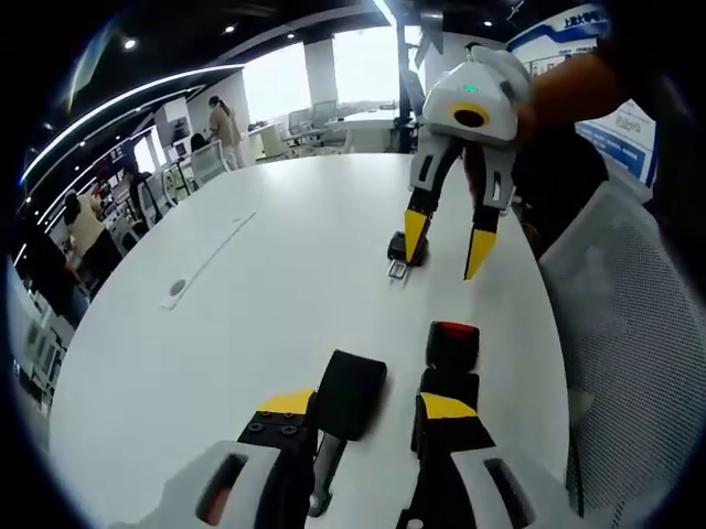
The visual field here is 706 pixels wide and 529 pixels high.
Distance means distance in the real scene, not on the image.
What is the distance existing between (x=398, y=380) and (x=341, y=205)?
0.355 meters

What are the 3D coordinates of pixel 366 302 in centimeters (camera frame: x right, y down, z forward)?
(0.3, 2.5, 27.9)

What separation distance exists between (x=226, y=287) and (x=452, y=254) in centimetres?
34.6

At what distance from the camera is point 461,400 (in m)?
0.160

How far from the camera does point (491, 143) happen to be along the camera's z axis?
0.162 metres

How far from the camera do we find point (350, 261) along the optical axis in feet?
1.088

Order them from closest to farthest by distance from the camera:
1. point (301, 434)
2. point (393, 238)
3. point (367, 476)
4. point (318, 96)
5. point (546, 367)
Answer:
point (301, 434) < point (367, 476) < point (546, 367) < point (393, 238) < point (318, 96)

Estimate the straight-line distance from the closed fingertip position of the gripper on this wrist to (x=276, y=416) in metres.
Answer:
0.053

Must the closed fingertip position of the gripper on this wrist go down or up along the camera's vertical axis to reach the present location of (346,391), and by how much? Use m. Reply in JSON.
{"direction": "down", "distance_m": 0.033}

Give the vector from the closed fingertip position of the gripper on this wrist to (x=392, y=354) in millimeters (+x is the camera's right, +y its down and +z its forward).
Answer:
(25, 15, 115)

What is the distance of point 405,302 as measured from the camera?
0.899ft

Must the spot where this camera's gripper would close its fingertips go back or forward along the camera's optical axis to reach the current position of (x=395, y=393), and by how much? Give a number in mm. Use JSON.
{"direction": "forward", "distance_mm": 86}

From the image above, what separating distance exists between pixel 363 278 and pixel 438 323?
0.123 metres

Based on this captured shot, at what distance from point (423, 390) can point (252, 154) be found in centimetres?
426.7

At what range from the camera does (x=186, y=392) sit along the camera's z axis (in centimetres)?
19.9

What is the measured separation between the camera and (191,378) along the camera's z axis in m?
0.213

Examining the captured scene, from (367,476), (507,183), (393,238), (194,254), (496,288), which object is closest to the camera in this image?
(367,476)

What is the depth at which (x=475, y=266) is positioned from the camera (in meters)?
0.198

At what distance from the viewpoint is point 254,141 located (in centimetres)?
330.7

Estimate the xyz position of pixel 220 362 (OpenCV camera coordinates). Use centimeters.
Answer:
(-17.2, 9.6, 23.0)

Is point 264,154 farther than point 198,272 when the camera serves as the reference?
Yes

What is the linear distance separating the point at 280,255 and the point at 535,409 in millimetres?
400

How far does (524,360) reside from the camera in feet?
0.666

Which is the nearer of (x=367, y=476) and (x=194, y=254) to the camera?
(x=367, y=476)

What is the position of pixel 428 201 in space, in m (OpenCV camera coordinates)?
(0.061, -0.077, 0.208)

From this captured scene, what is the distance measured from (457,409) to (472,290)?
0.738ft

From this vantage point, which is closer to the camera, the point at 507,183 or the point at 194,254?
the point at 507,183
